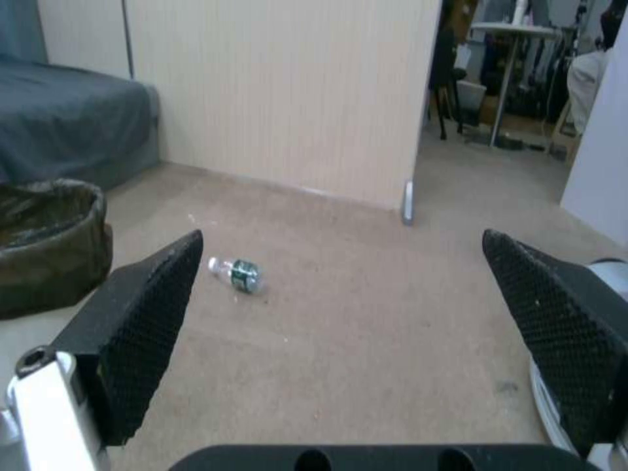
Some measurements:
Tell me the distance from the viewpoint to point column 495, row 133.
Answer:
305 centimetres.
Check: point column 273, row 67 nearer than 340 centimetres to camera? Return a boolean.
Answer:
True
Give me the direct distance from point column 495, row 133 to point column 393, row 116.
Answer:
220 centimetres.
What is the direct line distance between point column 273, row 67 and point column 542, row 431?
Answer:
133 centimetres.
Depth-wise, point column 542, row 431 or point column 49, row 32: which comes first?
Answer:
Point column 542, row 431.
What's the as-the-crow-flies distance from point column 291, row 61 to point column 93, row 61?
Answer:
101 centimetres.
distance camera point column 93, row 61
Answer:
157 centimetres.
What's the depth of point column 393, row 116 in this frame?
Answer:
139 centimetres.
